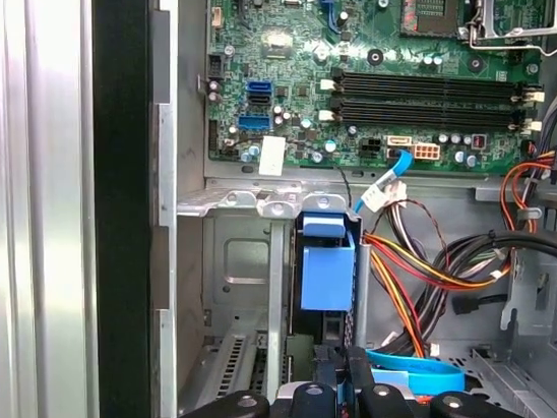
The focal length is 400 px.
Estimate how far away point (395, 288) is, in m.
0.255
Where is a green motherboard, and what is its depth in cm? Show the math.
Location: (342, 57)
Endpoints: (208, 57), (537, 67)
Size in the image = √((537 − 208)² + (67 − 57)²) = 329 px
Physical size ≈ 24.5 cm
Depth = focal length × physical size ÷ size in the image = 400 × 24.5 ÷ 329 = 29.8 cm
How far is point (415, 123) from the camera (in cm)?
29.8
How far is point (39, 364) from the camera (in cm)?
32.6
